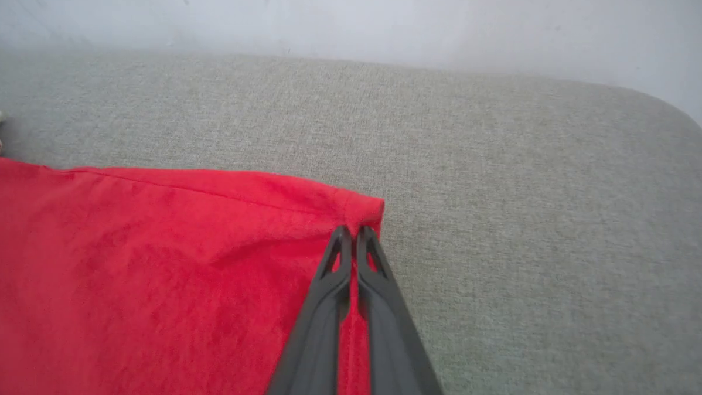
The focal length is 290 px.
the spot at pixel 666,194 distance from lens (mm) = 188
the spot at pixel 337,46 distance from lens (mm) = 383
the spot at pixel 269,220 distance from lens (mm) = 159
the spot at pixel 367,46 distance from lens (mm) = 377
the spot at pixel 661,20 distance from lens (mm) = 293
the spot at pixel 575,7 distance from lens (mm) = 300
